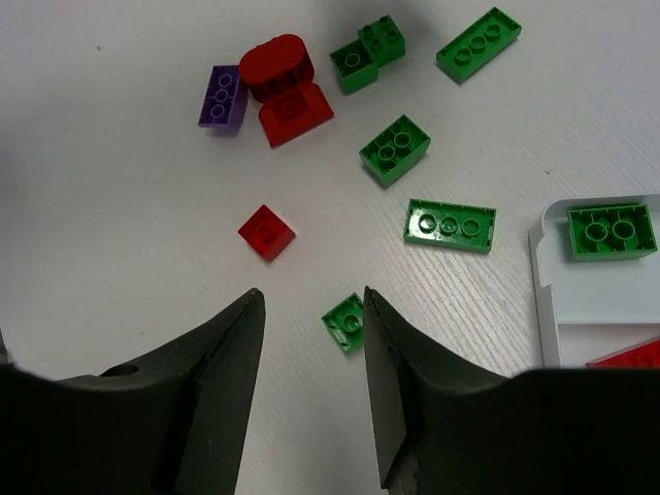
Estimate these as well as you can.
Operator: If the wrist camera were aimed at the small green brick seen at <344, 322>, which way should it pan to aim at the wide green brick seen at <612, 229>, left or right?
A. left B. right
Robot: B
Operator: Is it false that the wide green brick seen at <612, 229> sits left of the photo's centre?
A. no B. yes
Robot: B
